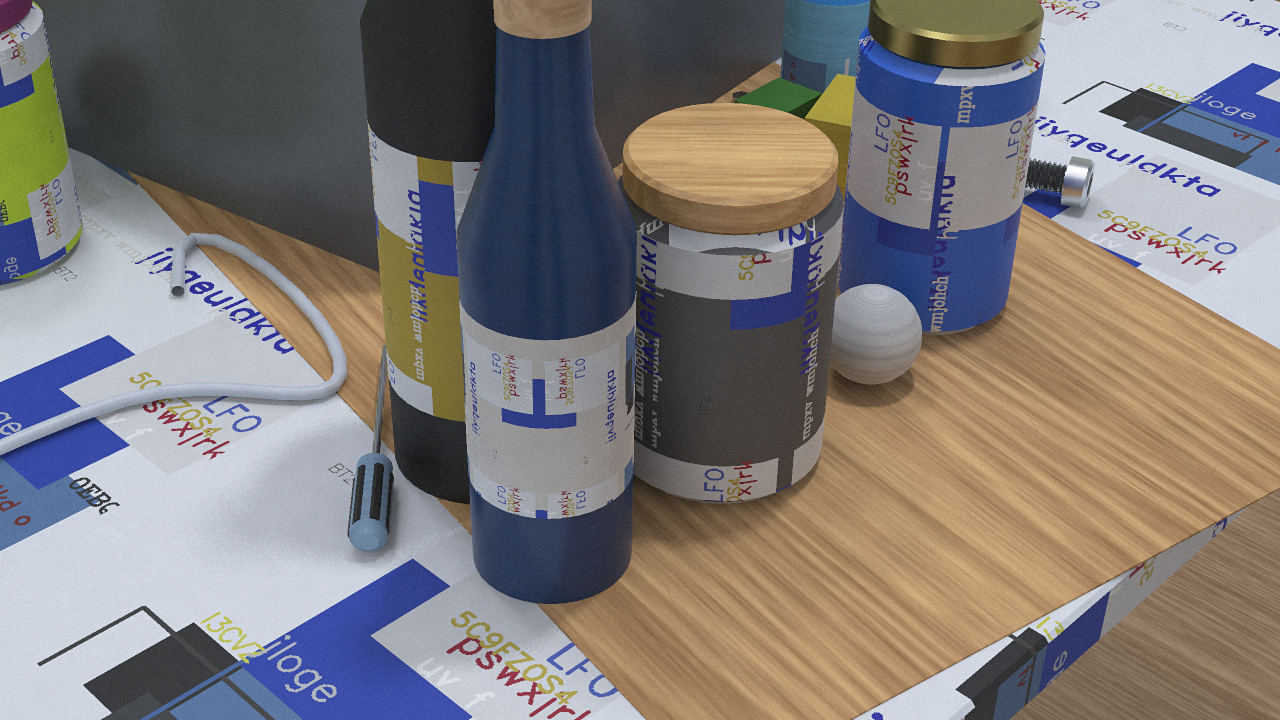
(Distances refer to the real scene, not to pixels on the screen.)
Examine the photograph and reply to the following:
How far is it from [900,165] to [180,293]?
0.332m

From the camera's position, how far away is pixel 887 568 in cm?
65.6

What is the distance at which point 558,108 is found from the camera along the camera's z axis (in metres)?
0.542

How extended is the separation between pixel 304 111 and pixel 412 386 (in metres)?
0.198

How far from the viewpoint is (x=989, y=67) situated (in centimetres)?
71.3

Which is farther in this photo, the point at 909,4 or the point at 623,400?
the point at 909,4

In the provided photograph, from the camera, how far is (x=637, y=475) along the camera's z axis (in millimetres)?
689

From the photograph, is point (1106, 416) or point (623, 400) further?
point (1106, 416)

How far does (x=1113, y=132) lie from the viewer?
95.8cm

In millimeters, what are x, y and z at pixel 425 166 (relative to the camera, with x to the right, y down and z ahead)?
(-74, -66, 603)

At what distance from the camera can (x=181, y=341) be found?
776 millimetres

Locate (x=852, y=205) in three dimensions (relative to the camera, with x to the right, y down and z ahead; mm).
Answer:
(94, -68, 774)

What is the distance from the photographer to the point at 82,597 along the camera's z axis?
638 mm

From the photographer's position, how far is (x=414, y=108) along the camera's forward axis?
0.592m

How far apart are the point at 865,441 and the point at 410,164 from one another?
0.755ft

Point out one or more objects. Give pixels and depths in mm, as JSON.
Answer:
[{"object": "bottle", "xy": [548, 322], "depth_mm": 568}, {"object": "jar", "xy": [941, 153], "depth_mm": 729}]

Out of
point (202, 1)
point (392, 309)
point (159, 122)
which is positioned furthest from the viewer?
point (159, 122)

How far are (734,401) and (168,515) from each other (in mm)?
223
